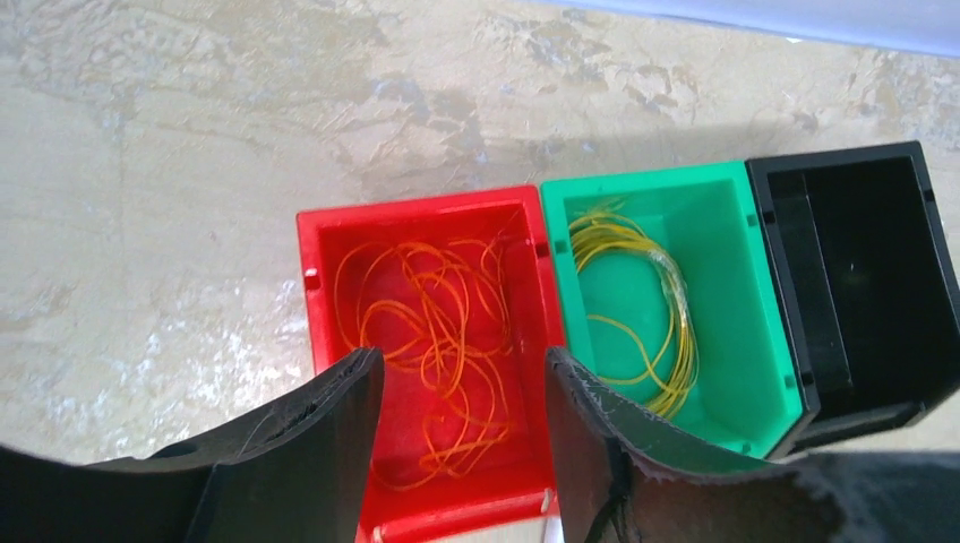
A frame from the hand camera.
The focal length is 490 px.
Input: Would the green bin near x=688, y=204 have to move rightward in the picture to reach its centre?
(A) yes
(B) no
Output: B
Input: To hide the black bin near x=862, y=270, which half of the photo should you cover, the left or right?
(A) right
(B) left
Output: A
